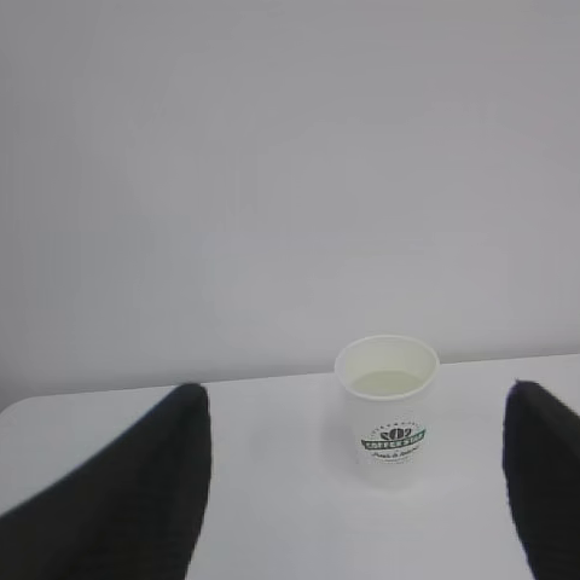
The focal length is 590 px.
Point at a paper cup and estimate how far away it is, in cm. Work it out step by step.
Position in the image: (387, 371)
Opposite edges: (370, 479), (391, 335)
Size in pixels = √((391 - 370)² + (479 - 335)²) = 146 px
Real size ≈ 12.7 cm
Depth = focal length × real size / size in pixels = 590 × 12.7 / 146 = 51.3 cm
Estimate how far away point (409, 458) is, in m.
0.50
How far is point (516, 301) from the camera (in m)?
0.67
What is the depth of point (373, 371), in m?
0.53
